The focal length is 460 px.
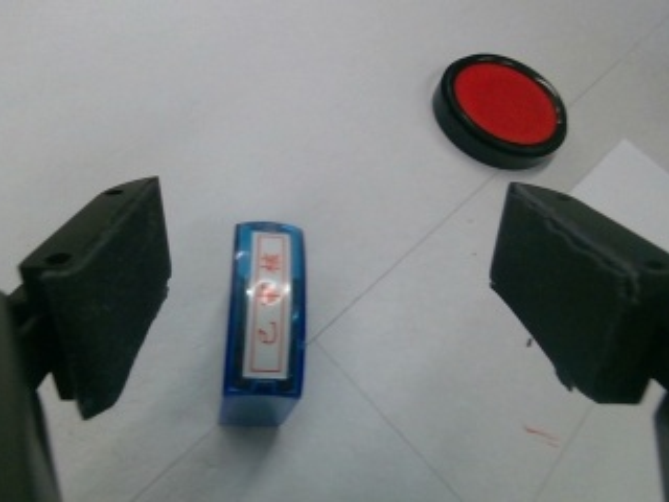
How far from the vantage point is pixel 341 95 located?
0.755 ft

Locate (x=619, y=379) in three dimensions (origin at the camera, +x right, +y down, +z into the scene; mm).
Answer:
(49, 22, 82)

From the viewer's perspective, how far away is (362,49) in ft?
0.820

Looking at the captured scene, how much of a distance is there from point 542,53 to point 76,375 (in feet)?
1.009

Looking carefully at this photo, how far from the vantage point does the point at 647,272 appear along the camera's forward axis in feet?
0.246

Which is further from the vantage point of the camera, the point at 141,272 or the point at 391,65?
the point at 391,65

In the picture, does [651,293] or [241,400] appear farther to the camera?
[241,400]

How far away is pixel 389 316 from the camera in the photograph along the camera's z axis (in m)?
0.180

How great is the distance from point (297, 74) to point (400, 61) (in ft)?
0.199

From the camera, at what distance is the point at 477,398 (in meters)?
0.174

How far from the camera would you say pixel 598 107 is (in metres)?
0.274

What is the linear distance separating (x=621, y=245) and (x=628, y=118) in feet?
0.788

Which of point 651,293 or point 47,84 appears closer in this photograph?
point 651,293

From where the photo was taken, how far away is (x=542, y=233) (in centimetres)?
9.5

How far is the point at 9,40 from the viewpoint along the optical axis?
0.645 feet

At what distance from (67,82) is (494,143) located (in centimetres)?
19.9

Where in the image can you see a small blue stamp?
[266,314]

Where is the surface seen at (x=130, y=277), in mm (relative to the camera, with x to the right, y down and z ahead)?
(-40, 5, 87)
